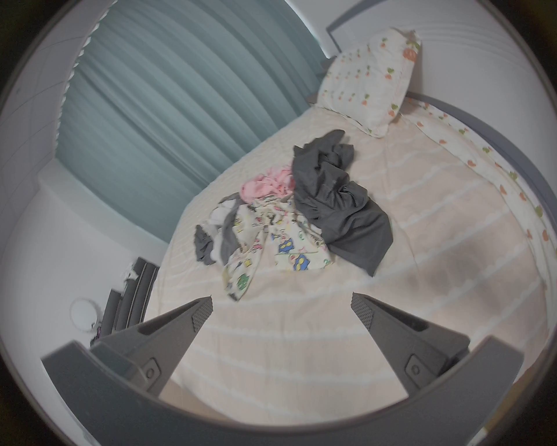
Give me the depth of the spot at (358, 325). Say it as you would aloud.
one hundred ninety-one millimetres

Give me the depth of the spot at (175, 188). Say it as you would aloud.
one thousand five hundred ninety millimetres

Give me the depth of the spot at (257, 207). Say it as you would aloud.
four hundred sixty-three millimetres

Give me the depth of the spot at (338, 325). Say it as you would aloud.
two hundred nine millimetres

Give me the depth of the spot at (155, 253). Say it as you would aloud.
two thousand one hundred twenty-two millimetres

Give me the depth of the spot at (170, 285). Say it as you would aloud.
seven hundred eight millimetres

Can you tell how far the spot at (211, 129) is from the camera? Say it as you would aloud.
one thousand one hundred eighty-two millimetres

